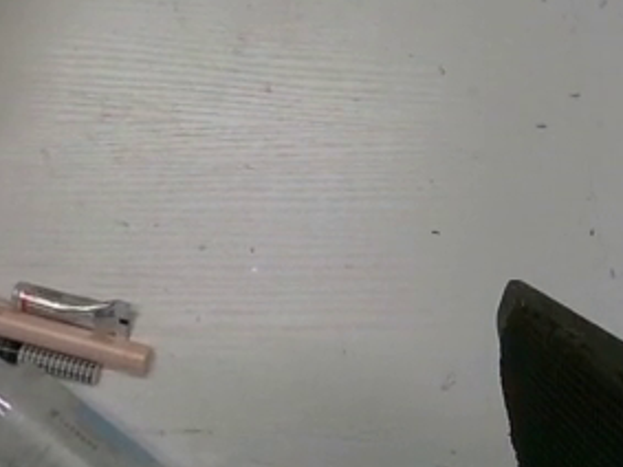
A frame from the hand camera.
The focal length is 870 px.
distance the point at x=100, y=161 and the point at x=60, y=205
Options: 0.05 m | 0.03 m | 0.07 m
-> 0.03 m
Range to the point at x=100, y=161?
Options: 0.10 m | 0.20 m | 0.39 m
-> 0.39 m
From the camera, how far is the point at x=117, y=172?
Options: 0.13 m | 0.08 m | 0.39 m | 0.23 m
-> 0.39 m
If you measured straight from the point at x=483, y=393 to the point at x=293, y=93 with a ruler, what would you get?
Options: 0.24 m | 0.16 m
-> 0.16 m
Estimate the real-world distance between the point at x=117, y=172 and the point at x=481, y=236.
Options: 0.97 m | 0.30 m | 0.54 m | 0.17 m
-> 0.17 m
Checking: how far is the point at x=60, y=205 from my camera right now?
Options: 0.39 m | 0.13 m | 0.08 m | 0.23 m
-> 0.39 m
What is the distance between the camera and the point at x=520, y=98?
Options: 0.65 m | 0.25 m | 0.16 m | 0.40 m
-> 0.40 m
